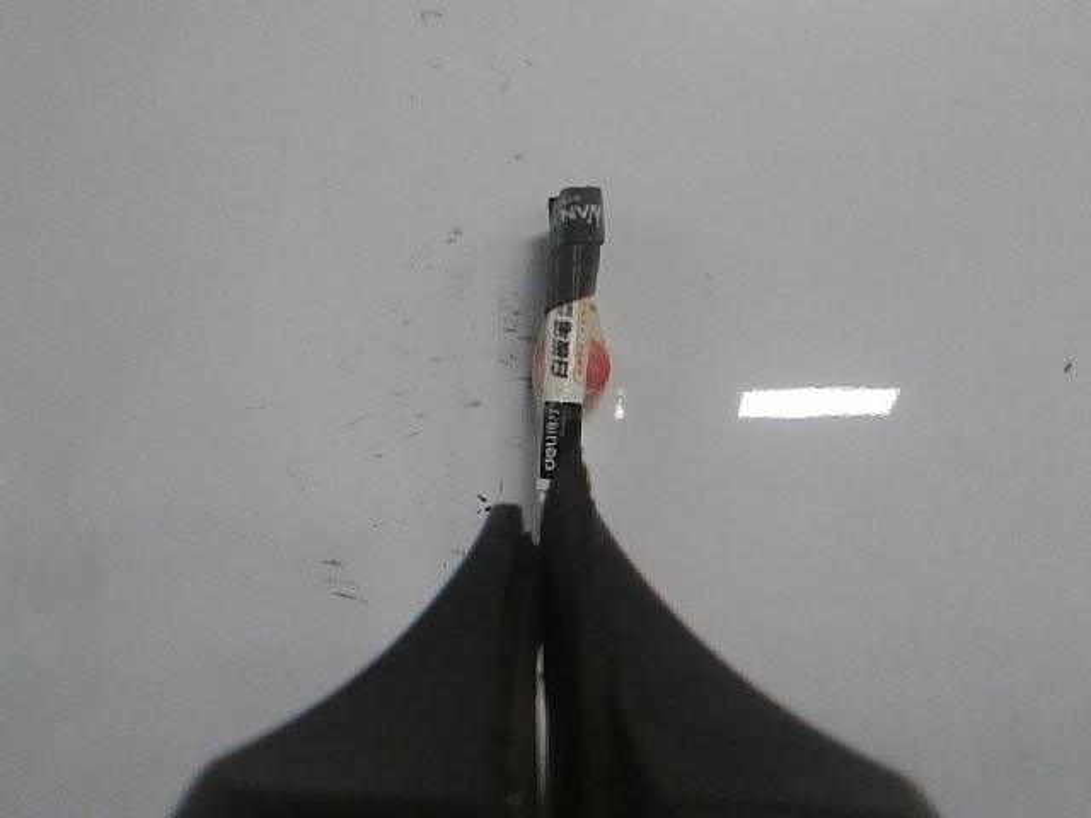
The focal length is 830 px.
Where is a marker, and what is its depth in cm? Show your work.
Location: (570, 384)
Opposite edges: (544, 343), (590, 346)
Apparent span = √((590 − 544)² + (346 − 343)²) = 46 px
True span ≈ 1.4 cm
Distance from the camera = focal length × true span ÷ apparent span = 830 × 1.4 ÷ 46 = 25.3 cm
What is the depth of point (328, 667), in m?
0.320
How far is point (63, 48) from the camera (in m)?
0.342
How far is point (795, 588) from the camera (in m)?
0.319
